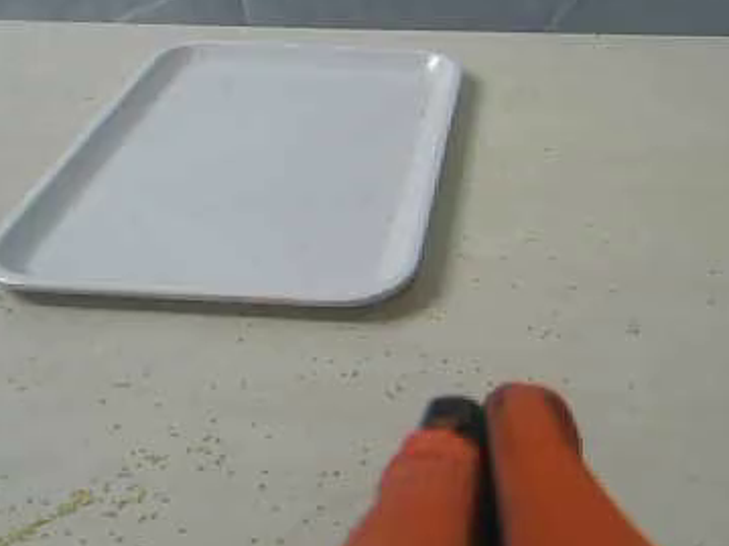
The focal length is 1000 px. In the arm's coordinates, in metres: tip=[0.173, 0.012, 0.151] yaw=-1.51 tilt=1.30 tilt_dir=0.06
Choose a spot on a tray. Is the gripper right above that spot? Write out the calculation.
Tray: pixel (238, 173)
Spot straight below the gripper: below the picture
Error right in the picture ≈ -0.116 m
Error up in the picture ≈ 0.354 m
Picture right, in the arm's axes = (cos(yaw), sin(yaw)) = (cos(-1.51), sin(-1.51)) = (0.061, -0.998)
Picture up, in the arm's axes = (-sin(yaw), cos(yaw)) = (0.998, 0.061)
Move = error right · picture right + error up · picture up = -0.116 · (0.061, -0.998) + 0.354 · (0.998, 0.061) = (0.346, 0.137) m
New position = tip + move = (0.173, 0.012) + (0.346, 0.137) = (0.519, 0.149) m
Length of the move = √(0.346² + 0.137²) = 0.372 m
Lined up (within 0.02 m)? 0.372 ≥ 0.02, so no
